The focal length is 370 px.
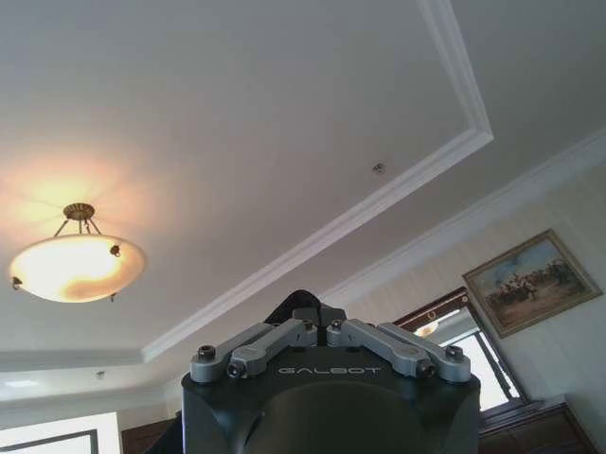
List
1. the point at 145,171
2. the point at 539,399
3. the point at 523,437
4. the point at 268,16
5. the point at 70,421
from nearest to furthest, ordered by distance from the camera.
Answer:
the point at 268,16, the point at 145,171, the point at 523,437, the point at 539,399, the point at 70,421

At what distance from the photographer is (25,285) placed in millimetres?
1590

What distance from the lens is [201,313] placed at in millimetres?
3581

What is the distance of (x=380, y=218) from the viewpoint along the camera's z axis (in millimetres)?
2921

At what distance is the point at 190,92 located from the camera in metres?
1.585

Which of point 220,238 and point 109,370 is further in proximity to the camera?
point 109,370

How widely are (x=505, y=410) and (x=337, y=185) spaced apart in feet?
7.160

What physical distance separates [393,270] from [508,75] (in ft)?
6.835

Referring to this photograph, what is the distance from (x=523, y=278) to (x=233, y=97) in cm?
271.8

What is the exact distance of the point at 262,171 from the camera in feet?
7.146

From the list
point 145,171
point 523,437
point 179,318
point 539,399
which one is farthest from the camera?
point 179,318

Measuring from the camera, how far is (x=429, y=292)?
342.3 centimetres

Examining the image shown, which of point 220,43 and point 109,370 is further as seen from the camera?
point 109,370

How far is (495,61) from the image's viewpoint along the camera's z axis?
1889 mm

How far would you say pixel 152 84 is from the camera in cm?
149.9

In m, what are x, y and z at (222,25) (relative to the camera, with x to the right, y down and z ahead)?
(-0.290, -0.774, 1.395)

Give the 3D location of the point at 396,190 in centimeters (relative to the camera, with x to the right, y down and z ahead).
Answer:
(73.0, -29.0, 277.9)

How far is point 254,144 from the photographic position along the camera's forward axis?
6.452ft

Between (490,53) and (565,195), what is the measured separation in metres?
1.805

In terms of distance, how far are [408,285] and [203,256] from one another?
6.434 ft

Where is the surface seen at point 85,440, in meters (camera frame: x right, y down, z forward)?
(-2.500, 2.484, 4.312)

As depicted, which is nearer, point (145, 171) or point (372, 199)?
point (145, 171)

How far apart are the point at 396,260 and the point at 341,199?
1.270 m
